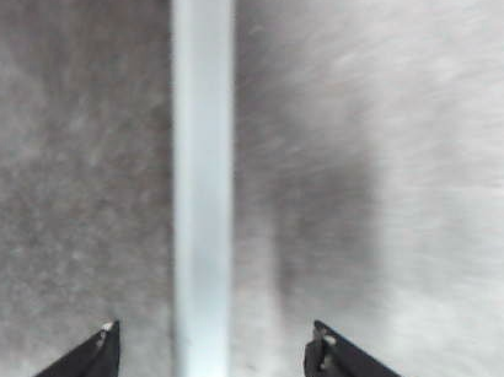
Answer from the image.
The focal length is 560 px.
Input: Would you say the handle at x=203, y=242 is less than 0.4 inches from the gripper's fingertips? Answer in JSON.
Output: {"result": false}
